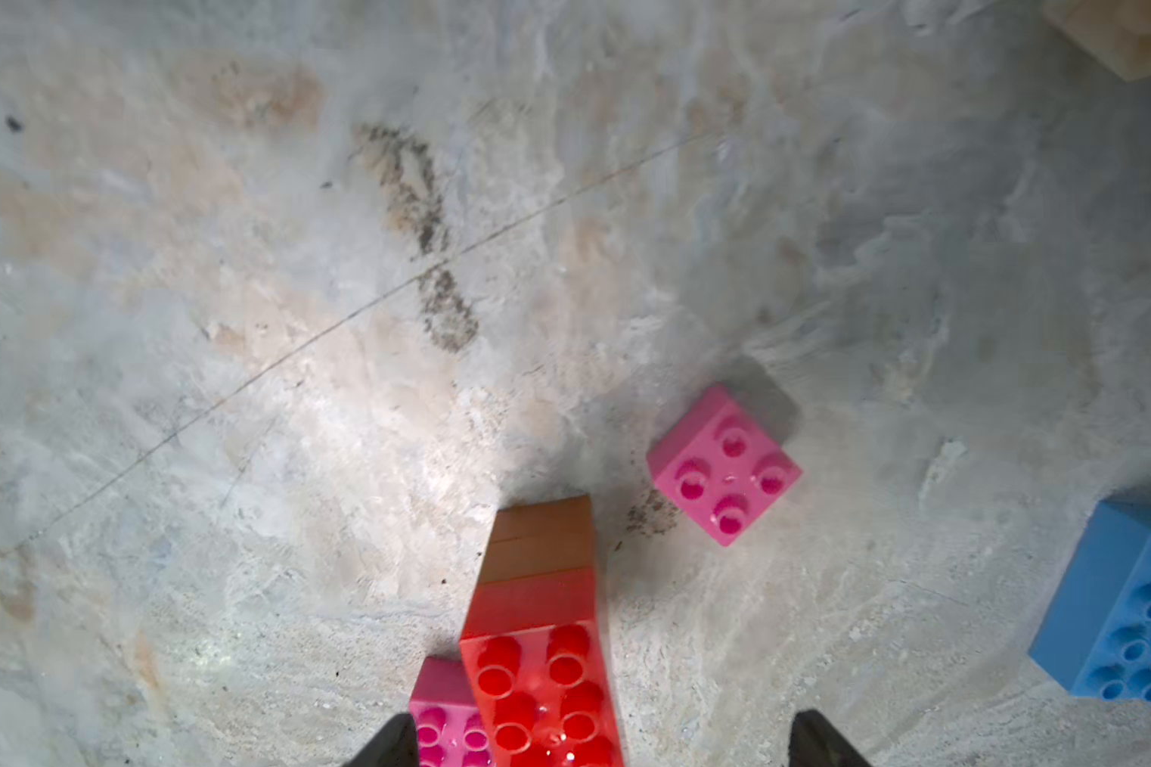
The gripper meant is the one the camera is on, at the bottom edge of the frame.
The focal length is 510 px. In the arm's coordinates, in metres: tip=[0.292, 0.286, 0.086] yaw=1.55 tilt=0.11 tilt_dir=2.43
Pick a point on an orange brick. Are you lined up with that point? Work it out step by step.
Orange brick: pixel (538, 538)
Going straight down, the gripper lands at: (592, 651)
Gap right in the picture ≈ -0.013 m
Gap up in the picture ≈ 0.005 m
Picture right, in the arm's axes = (cos(yaw), sin(yaw)) = (cos(1.55), sin(1.55)) = (0.021, 1.000)
Picture up, in the arm's axes = (-sin(yaw), cos(yaw)) = (-1.000, 0.021)
Move = gap right × picture right + gap up × picture up = -0.013 × (0.021, 1.000) + 0.005 × (-1.000, 0.021) = (-0.005, -0.013) m
Target = tip + move = (0.292, 0.286) + (-0.005, -0.013) = (0.287, 0.273) m
Length of the move = √((-0.005)² + (-0.013)²) = 0.014 m
Lined up (within 0.02 m)? 0.014 < 0.02, so yes
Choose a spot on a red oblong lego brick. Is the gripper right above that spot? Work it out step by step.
Red oblong lego brick: pixel (547, 709)
Going straight down, the gripper lands at: (592, 651)
Gap right in the picture ≈ -0.011 m
Gap up in the picture ≈ -0.017 m
Picture right, in the arm's axes = (cos(yaw), sin(yaw)) = (cos(1.55), sin(1.55)) = (0.021, 1.000)
Picture up, in the arm's axes = (-sin(yaw), cos(yaw)) = (-1.000, 0.021)
Move = gap right × picture right + gap up × picture up = -0.011 × (0.021, 1.000) + (-0.017) × (-1.000, 0.021) = (0.017, -0.011) m
Target = tip + move = (0.292, 0.286) + (0.017, -0.011) = (0.309, 0.275) m
Length of the move = √(0.017² + (-0.011)²) = 0.02025 m
Lined up (within 0.02 m)? 0.02025 ≥ 0.02, so no
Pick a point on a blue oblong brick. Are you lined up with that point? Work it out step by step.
Blue oblong brick: pixel (1138, 601)
Going straight down, the gripper lands at: (592, 651)
Gap right in the picture ≈ 0.179 m
Gap up in the picture ≈ -0.022 m (measured parallel to the ground, though from here the point appears above the landing spot)
Picture right, in the arm's axes = (cos(yaw), sin(yaw)) = (cos(1.55), sin(1.55)) = (0.021, 1.000)
Picture up, in the arm's axes = (-sin(yaw), cos(yaw)) = (-1.000, 0.021)
Move = gap right × picture right + gap up × picture up = 0.179 × (0.021, 1.000) + (-0.022) × (-1.000, 0.021) = (0.026, 0.179) m
Target = tip + move = (0.292, 0.286) + (0.026, 0.179) = (0.318, 0.465) m
Length of the move = √(0.026² + 0.179²) = 0.181 m
Lined up (within 0.02 m)? 0.181 ≥ 0.02, so no
